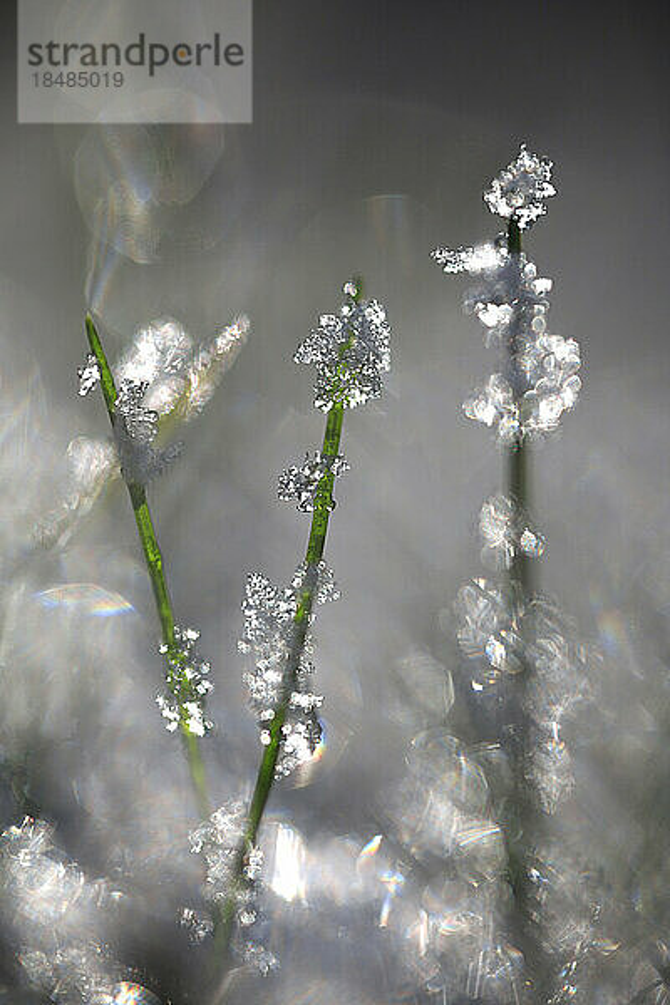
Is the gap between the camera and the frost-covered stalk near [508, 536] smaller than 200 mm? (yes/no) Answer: Yes
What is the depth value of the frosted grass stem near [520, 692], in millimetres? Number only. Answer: 87
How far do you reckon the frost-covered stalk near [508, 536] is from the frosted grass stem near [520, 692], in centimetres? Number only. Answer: 1.1
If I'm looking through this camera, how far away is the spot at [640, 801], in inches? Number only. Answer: 3.6
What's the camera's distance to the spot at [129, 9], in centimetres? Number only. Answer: 9.5
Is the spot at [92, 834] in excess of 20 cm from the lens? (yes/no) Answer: No
